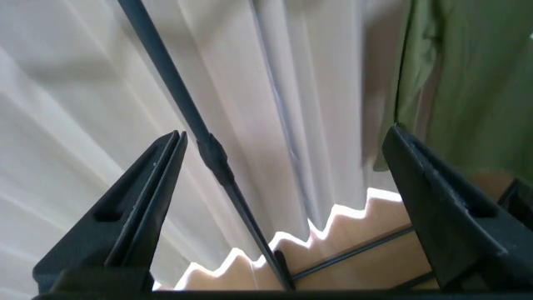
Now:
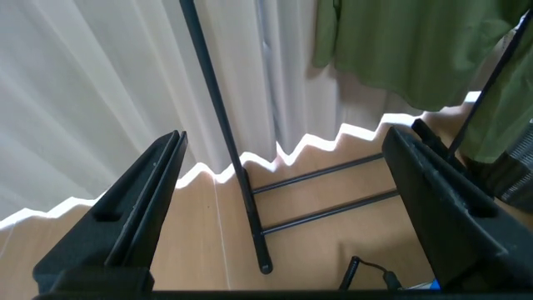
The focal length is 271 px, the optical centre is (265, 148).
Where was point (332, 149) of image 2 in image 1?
[363, 216]
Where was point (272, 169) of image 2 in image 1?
[307, 246]
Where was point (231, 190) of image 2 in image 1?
[268, 278]
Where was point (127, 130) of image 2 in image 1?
[168, 244]
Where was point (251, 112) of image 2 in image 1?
[282, 207]
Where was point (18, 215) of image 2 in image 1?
out of view
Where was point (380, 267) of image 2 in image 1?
out of view
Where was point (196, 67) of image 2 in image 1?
hidden
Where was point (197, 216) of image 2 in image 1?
out of view
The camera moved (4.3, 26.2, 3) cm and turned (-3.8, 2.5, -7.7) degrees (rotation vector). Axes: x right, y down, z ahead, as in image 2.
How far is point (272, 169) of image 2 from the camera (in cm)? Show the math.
In image 1: (307, 246)
Lens distortion: small
Without the rotation = (307, 246) rotated by (3.8, -2.5, 7.7) degrees = (282, 230)
Disparity in y = 230 - 169 = 61 px
Pixels from centre = 230 - 148 = 82 px
Depth = (focal length · move down - pixels from centre · move ahead) / disparity = (271 · 26.2 - 82 · 3) / 61 = (7100.2 - 246) / 61 = 6854.2 / 61 = 112.4 cm
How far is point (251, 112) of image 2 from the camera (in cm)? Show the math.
In image 1: (282, 207)
Lens distortion: small
Without the rotation = (282, 207) rotated by (3.8, -2.5, 7.7) degrees = (263, 189)
Disparity in y = 189 - 112 = 77 px
Pixels from centre = 189 - 148 = 41 px
Depth = (focal length · move down - pixels from centre · move ahead) / disparity = (271 · 26.2 - 41 · 3) / 77 = (7100.2 - 123) / 77 = 6977.2 / 77 = 90.6 cm
